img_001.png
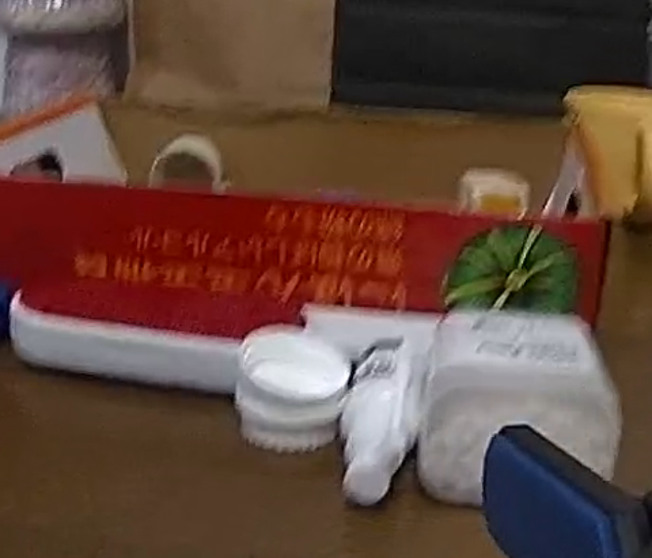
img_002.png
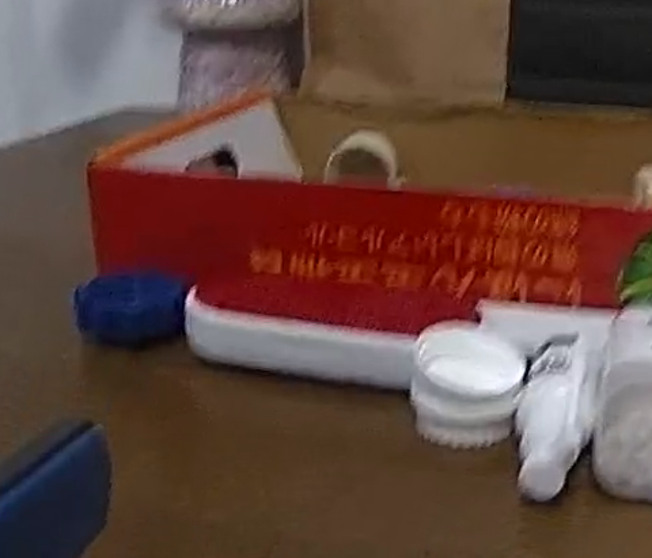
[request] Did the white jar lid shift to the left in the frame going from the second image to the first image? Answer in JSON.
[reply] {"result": "yes"}
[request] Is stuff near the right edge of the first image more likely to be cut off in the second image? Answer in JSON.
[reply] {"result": "yes"}
